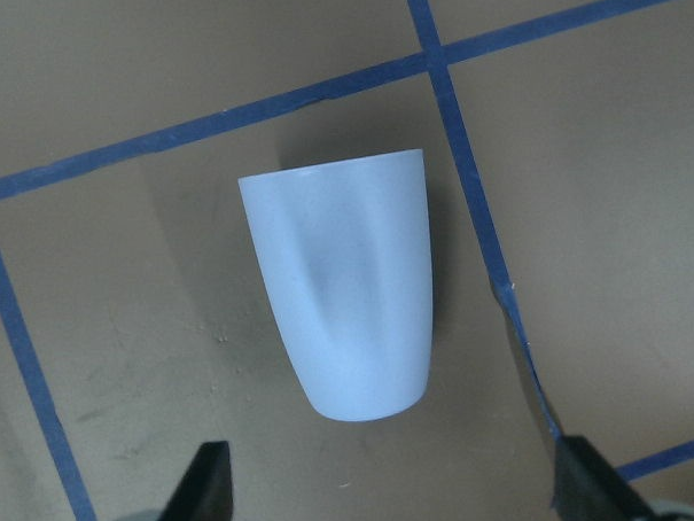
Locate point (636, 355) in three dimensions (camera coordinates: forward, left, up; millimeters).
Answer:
(280, -153, -50)

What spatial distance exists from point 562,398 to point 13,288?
28.5 centimetres

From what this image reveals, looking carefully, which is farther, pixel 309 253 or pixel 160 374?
pixel 160 374

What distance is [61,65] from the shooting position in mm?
260

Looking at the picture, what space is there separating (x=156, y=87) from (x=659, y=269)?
274mm

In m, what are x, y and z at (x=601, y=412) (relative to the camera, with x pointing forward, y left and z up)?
(0.281, -0.134, -0.080)

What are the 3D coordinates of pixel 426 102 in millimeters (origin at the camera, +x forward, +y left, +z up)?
(270, -40, 80)

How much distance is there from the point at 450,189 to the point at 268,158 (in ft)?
0.305

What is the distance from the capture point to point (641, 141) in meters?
0.276

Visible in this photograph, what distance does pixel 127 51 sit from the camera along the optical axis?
26.1cm

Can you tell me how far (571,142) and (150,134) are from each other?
0.699ft

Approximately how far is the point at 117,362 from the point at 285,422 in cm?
8.9

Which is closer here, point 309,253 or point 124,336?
point 309,253

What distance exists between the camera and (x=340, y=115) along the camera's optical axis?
0.268m

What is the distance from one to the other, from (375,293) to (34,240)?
17.6cm

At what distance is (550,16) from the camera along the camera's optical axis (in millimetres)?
271

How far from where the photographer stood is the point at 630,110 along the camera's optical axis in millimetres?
275

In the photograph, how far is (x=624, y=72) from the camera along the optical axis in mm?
274

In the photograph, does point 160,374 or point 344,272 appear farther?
point 160,374

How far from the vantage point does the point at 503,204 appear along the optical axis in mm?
274

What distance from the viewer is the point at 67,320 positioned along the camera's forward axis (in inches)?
10.42
